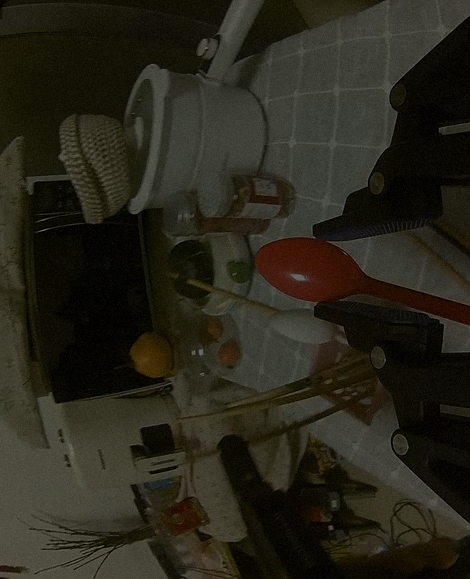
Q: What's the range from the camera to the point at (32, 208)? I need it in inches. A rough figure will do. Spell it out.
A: Eighteen inches.
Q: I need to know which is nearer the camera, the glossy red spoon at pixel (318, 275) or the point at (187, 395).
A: The glossy red spoon at pixel (318, 275).
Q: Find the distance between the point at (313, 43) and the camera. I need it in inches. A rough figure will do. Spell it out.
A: Eleven inches.
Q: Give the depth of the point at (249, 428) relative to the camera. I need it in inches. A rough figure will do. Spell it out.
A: Twenty-five inches.
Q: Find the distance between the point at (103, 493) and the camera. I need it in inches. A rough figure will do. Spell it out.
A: Twenty-eight inches.
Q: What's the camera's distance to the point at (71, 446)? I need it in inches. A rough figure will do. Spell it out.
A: Twenty inches.
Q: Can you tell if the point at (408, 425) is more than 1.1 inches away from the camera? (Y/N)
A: Y.
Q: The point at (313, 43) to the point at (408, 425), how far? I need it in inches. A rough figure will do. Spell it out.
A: Seventeen inches.
